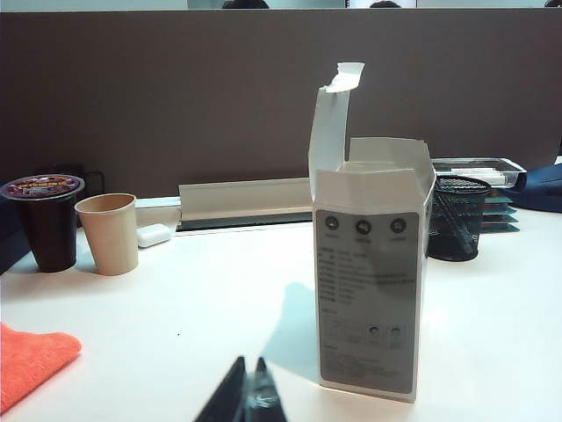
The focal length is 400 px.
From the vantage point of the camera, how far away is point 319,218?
287 millimetres

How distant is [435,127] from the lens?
79.6 centimetres

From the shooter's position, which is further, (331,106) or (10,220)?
(10,220)

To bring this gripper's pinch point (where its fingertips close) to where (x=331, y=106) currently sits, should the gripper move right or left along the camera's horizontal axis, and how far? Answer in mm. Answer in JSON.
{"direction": "right", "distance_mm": 38}

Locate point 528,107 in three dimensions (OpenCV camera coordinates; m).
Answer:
(0.482, -0.210, 0.807)

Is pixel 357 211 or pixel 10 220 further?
pixel 10 220

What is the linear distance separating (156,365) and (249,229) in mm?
328

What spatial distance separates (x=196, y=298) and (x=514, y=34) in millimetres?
742

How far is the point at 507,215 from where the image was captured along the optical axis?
2.113 ft

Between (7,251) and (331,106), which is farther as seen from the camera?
(7,251)

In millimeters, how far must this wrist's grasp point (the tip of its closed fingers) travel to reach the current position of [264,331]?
330

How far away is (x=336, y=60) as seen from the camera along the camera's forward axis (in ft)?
2.376

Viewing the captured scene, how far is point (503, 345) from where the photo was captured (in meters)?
0.383

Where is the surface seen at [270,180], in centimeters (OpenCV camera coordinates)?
(-3.5, -6.0, 76.0)

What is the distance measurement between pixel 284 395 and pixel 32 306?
326mm

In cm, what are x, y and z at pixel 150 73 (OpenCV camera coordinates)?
(-23.8, -23.9, 69.2)

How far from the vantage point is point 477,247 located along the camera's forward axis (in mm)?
564

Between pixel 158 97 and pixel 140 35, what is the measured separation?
101 mm

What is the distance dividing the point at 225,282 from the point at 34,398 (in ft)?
0.749

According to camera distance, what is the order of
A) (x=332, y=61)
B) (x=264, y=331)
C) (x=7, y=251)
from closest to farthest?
(x=264, y=331)
(x=7, y=251)
(x=332, y=61)

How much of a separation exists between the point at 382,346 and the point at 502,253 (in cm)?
34.8

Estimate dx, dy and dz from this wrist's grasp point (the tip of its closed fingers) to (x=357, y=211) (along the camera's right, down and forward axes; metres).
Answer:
(0.057, -0.038, 0.178)

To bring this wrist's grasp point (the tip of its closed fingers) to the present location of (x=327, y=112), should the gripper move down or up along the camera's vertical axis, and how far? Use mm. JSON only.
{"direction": "up", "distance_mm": 104}

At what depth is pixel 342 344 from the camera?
31.9 cm

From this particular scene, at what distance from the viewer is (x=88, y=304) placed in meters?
0.468

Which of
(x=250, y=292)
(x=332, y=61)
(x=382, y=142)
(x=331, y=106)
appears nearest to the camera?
(x=331, y=106)

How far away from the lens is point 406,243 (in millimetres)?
267
